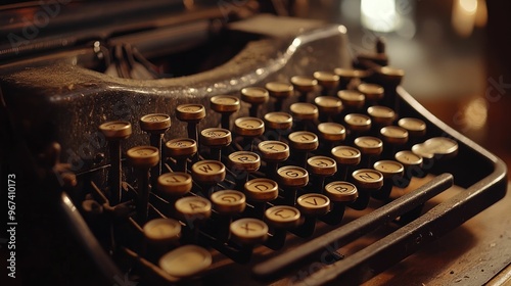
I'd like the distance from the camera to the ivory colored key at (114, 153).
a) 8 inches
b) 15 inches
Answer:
b) 15 inches
